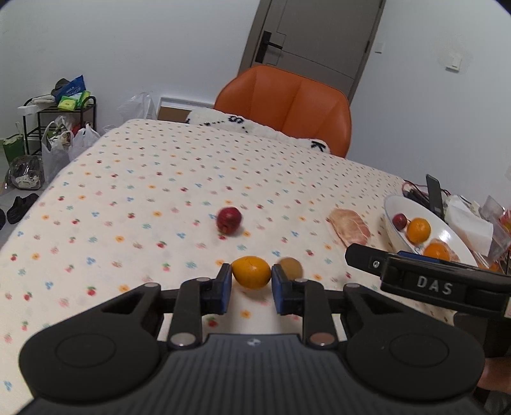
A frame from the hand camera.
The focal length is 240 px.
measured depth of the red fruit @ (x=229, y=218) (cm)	21.2
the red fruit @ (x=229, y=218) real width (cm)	2.3
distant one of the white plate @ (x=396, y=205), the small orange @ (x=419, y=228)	white plate
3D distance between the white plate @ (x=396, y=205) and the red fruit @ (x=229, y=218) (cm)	26.8
